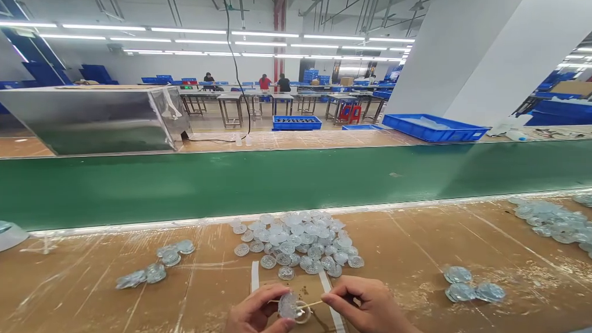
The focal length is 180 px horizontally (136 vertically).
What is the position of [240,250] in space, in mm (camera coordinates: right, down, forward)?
(-138, 278, 432)

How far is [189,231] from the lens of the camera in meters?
0.496

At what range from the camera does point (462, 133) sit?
1.394 meters

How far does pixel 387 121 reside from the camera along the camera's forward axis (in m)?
1.765

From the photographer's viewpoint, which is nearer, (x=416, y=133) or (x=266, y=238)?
(x=266, y=238)

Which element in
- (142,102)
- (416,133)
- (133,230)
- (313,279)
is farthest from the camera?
(416,133)

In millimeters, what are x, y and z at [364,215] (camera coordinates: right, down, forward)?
(224, 215, 610)

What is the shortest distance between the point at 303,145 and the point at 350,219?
708 mm

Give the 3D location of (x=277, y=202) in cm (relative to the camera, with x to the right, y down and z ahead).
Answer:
(-13.0, 32.7, 121.2)

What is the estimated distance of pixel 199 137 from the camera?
1.274 metres

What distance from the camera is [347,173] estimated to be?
1.218m

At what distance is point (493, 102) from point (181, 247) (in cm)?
229.9

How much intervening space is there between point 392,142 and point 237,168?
3.547 ft

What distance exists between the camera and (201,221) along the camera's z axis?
532mm

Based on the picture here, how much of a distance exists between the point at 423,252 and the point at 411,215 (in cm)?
16.0

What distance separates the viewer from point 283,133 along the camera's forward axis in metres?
1.360

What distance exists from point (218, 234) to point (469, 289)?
58.2cm

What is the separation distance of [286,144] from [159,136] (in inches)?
27.88

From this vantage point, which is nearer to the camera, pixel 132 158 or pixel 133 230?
pixel 133 230

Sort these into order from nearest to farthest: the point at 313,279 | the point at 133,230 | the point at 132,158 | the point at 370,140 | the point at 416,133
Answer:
the point at 313,279 < the point at 133,230 < the point at 132,158 < the point at 370,140 < the point at 416,133

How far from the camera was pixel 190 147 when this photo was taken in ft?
3.658

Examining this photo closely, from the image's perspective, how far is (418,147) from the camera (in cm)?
137.5

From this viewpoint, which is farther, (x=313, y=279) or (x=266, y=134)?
(x=266, y=134)
